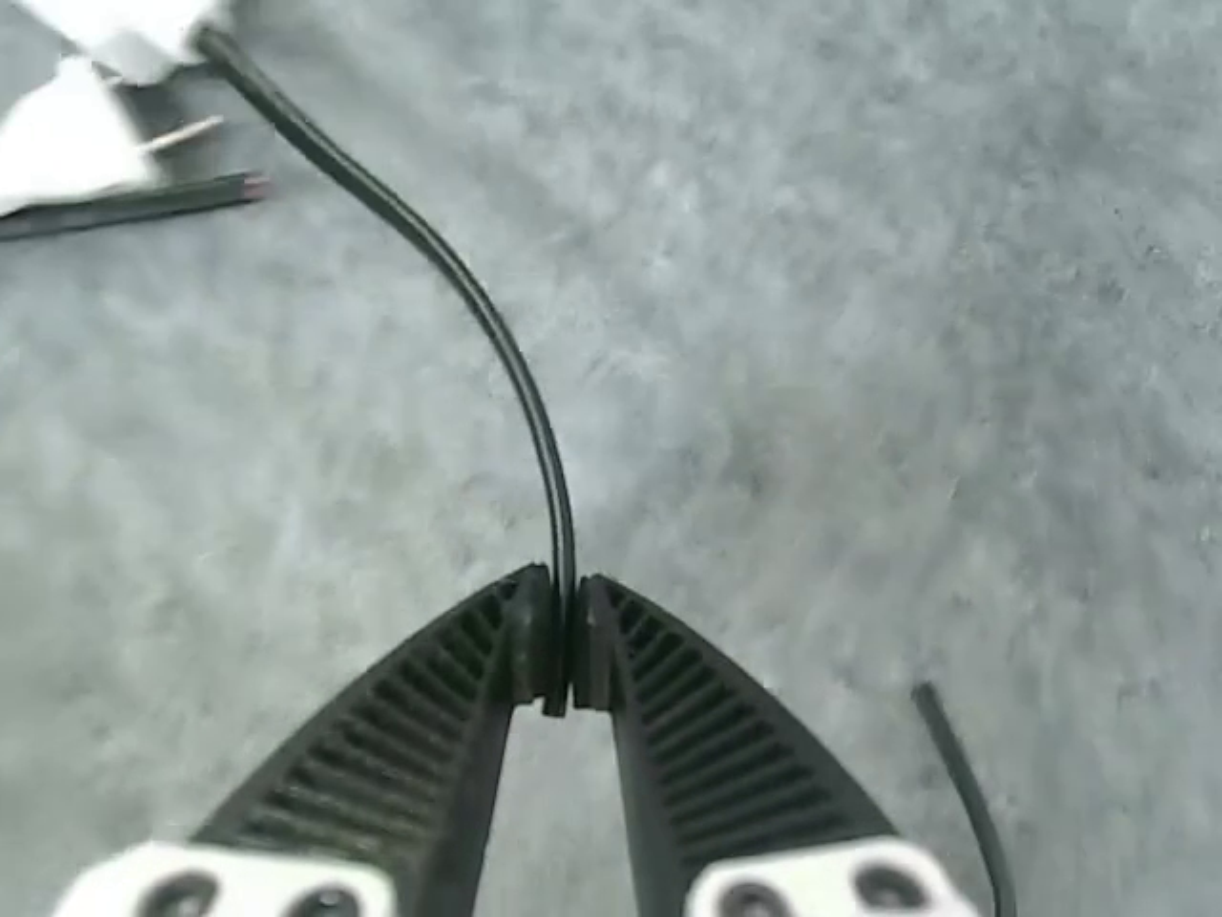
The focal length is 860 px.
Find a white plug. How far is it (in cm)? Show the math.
Location: (69, 142)
Edge pixels: (57, 70), (82, 199)
Size in the image = √((82 - 57)² + (199 - 70)²) = 131 px
Real size ≈ 2.5 cm
Distance from the camera = focal length · real size / size in the image = 860 · 2.5 / 131 = 16.4 cm
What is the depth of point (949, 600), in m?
0.195
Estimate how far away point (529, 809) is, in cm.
19.1
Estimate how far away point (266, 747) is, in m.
0.183
